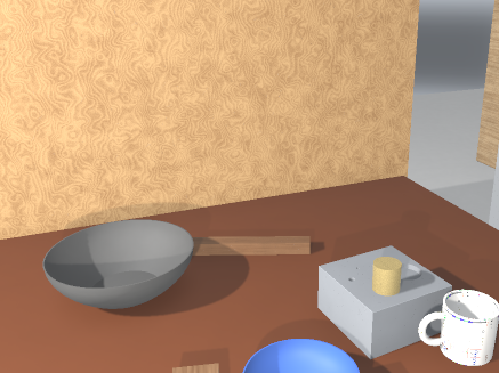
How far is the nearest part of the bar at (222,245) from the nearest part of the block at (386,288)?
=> about 0.157 m
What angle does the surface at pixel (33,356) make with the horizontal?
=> about 0°
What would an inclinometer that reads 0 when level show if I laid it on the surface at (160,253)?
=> about 43°
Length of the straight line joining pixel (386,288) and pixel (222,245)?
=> about 0.372 m
